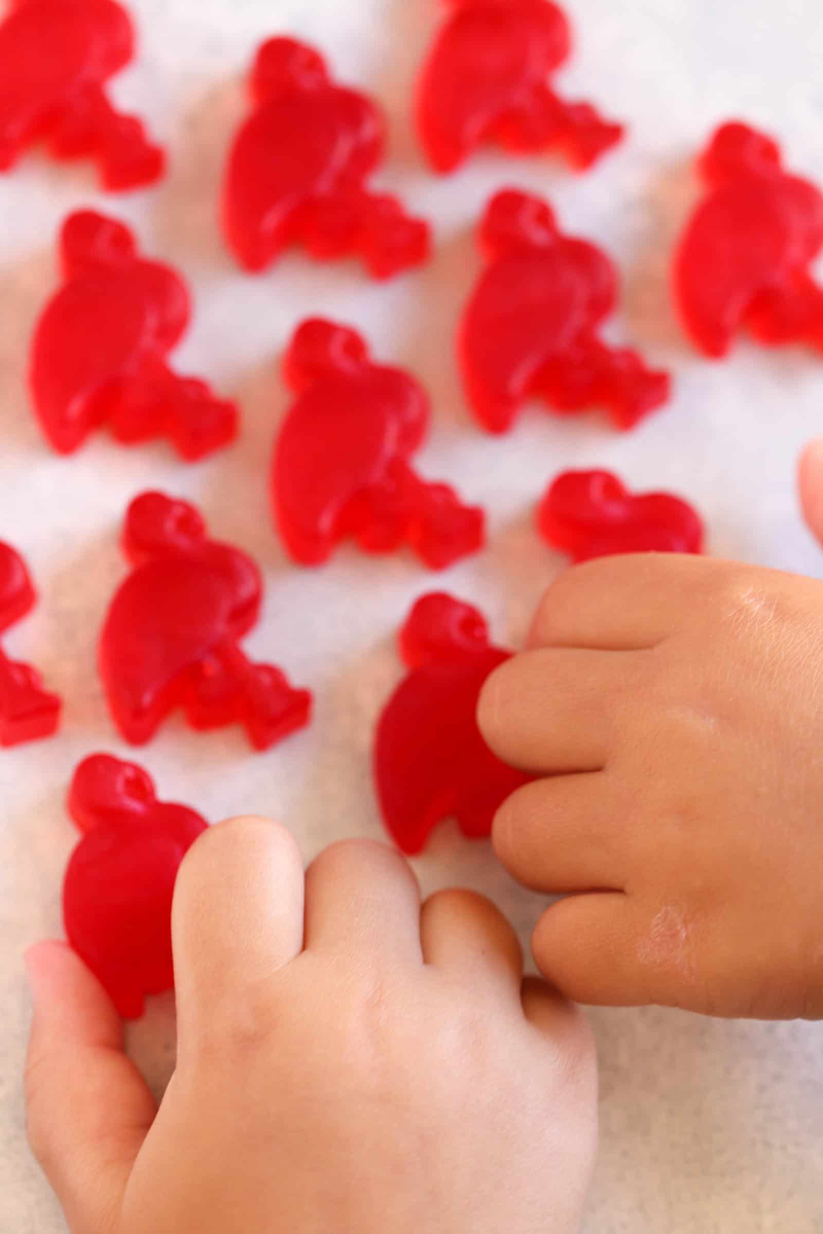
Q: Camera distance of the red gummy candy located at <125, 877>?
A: approx. 21.4 cm
